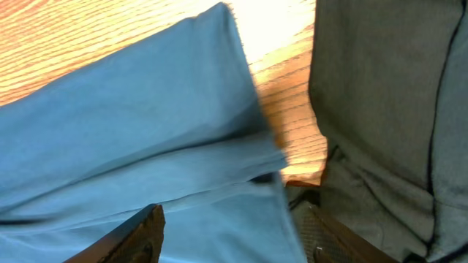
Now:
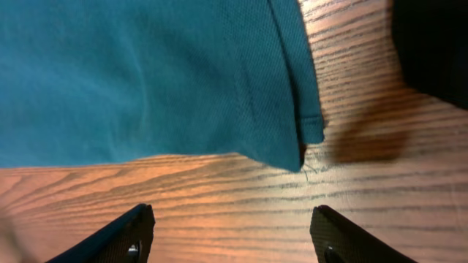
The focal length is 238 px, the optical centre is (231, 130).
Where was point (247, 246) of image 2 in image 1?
out of view
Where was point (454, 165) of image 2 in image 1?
out of view
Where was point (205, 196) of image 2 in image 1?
out of view
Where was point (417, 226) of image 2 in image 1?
out of view
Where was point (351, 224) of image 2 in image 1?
on the gripper
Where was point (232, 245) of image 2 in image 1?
out of view
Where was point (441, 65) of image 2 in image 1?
out of view
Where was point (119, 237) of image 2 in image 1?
on the gripper
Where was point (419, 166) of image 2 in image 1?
out of view
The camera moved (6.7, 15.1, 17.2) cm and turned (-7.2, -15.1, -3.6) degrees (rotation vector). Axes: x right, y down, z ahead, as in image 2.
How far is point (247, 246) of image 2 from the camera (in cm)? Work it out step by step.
In image 1: out of view, so can't triangulate
Depth ≈ 16.0 cm
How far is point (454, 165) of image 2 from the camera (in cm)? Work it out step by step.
In image 1: out of view, so can't triangulate
Depth ≈ 9.1 cm
